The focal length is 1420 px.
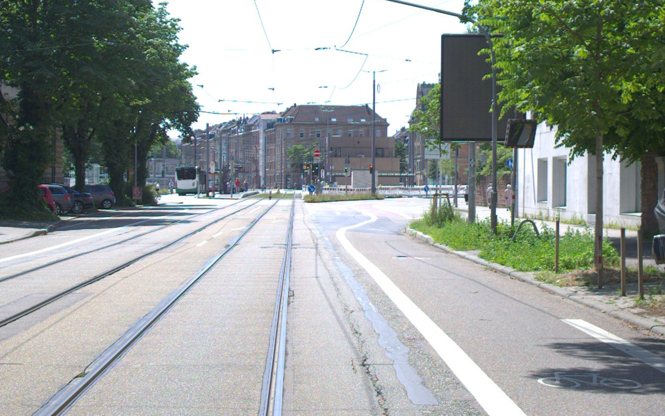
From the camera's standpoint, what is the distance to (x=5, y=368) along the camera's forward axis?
38.9 feet

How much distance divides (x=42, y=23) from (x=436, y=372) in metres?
48.4

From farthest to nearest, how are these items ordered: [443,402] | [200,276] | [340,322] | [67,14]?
[67,14], [200,276], [340,322], [443,402]

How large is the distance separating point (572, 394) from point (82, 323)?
21.7ft

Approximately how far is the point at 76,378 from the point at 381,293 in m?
9.19

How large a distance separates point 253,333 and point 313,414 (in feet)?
17.3

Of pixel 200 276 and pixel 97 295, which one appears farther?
pixel 200 276

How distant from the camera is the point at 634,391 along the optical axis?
11.0 meters

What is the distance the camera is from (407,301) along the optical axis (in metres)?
18.8

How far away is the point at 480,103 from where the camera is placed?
41367 millimetres

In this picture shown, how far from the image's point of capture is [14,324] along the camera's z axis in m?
15.8

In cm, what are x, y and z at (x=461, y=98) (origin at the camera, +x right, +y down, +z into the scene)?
(375, -315, 4143)

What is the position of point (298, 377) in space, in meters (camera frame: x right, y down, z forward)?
(-0.27, 1.37, 11.54)

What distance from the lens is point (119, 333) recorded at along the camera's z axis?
48.2 feet

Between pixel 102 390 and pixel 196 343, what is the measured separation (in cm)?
323

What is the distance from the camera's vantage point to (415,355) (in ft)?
41.8

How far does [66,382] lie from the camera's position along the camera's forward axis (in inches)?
438

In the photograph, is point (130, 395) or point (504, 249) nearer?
point (130, 395)

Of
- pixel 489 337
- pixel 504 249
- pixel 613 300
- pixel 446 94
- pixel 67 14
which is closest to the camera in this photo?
pixel 489 337

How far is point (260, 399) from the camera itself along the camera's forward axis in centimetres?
1028

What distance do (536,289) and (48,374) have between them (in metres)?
11.5

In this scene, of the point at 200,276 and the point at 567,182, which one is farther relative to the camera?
the point at 567,182

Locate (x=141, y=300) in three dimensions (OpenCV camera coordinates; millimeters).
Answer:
(-2549, 1220, 18969)
